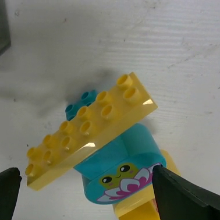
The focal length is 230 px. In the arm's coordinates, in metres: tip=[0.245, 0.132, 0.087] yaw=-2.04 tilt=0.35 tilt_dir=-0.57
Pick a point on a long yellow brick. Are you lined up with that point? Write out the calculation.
Long yellow brick: at (93, 131)
Spot straight below the gripper: (85, 167)
Offset right in the image ~ 0.006 m
Offset up in the image ~ 0.029 m
Image right, in the arm's axes = (cos(yaw), sin(yaw)) = (cos(-2.04), sin(-2.04)) = (-0.452, -0.892)
Image up, in the arm's axes = (-sin(yaw), cos(yaw)) = (0.892, -0.452)
Move = offset right * image right + offset up * image up = 0.006 * (-0.452, -0.892) + 0.029 * (0.892, -0.452) = (0.023, -0.018) m
Target = tip + move = (0.245, 0.132) + (0.023, -0.018) = (0.268, 0.114) m
Length of the move = sqrt(0.023**2 + (-0.018)**2) = 0.029 m
Lined up (within 0.02 m)? 0.029 >= 0.02, so no
